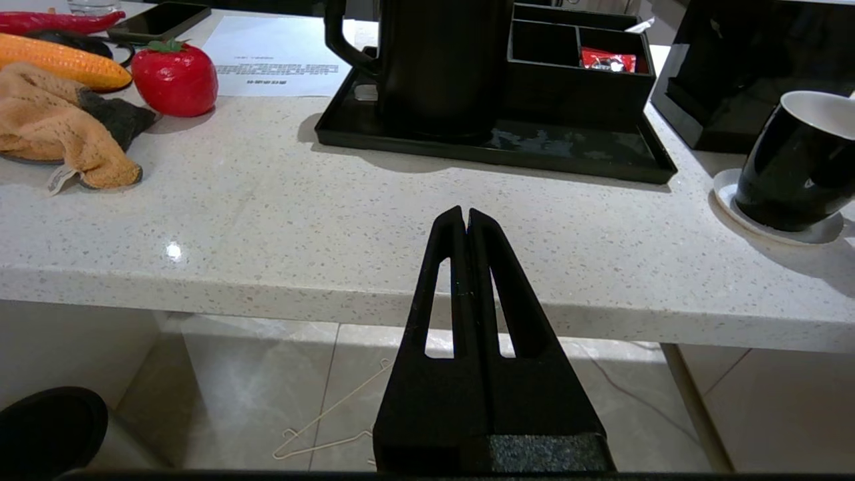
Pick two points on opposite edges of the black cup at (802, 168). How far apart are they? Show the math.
Real size ~ 12.1 cm
Endpoints: (782, 230), (827, 93)
Size in pixels = sqrt((827 - 782)**2 + (230 - 93)**2) = 144 px
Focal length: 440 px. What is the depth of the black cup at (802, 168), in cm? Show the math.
Depth = focal length * real size / size in pixels = 440 * 12.1 / 144 = 37.0 cm
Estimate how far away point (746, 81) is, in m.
0.436
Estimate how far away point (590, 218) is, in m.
0.387
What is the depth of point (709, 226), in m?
0.386
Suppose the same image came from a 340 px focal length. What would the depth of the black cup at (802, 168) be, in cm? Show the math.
Depth = focal length * real size / size in pixels = 340 * 12.1 / 144 = 28.6 cm
